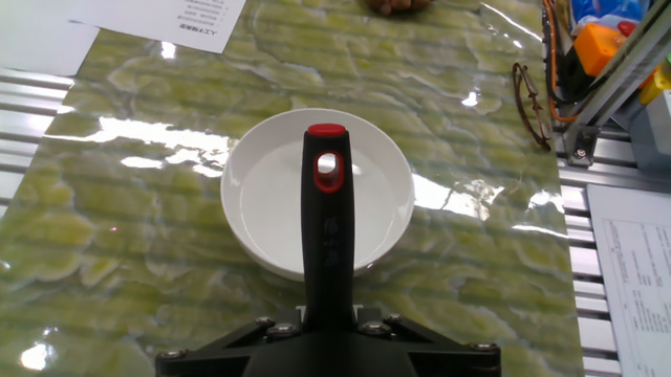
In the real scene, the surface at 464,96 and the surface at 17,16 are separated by 0.600 metres, point to point.
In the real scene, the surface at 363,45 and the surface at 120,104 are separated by 0.323 metres, point to point.
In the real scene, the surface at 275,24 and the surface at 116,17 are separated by 0.210 metres, point to point.
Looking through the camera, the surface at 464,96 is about 0.626 metres away.
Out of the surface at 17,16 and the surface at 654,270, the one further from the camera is the surface at 17,16.
